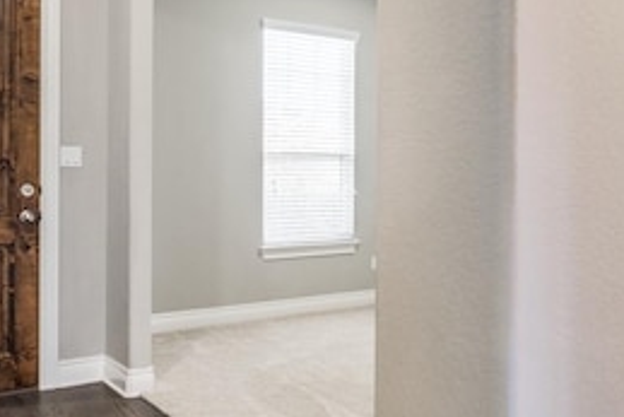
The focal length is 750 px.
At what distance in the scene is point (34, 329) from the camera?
384 cm

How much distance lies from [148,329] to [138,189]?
2.28ft

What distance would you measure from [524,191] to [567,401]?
1.68 feet

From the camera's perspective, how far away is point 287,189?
5.72m

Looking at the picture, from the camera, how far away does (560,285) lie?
1.69 m

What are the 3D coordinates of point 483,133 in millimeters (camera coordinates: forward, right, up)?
(1661, 386, 168)

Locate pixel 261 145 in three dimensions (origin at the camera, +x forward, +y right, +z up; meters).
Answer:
(5.56, -0.36, 0.47)

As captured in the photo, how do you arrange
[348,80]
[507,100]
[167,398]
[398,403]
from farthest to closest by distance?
1. [348,80]
2. [167,398]
3. [398,403]
4. [507,100]

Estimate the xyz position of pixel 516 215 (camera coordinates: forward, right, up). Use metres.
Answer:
(1.60, 0.45, -0.01)

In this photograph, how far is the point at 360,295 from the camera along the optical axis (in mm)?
6113

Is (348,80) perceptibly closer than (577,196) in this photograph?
No

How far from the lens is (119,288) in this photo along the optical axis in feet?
12.7

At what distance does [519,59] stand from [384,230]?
0.59 meters

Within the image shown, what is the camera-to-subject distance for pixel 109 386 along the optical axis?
3.90m

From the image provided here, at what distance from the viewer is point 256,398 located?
3.67 m

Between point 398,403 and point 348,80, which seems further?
point 348,80

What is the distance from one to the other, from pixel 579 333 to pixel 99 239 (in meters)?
2.84

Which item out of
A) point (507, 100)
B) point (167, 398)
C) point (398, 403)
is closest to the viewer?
point (507, 100)

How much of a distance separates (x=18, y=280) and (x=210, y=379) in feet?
3.52

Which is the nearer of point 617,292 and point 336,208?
point 617,292

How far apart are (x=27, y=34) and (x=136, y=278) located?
4.25ft

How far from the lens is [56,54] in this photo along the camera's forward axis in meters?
3.80

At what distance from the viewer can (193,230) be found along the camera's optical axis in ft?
17.5
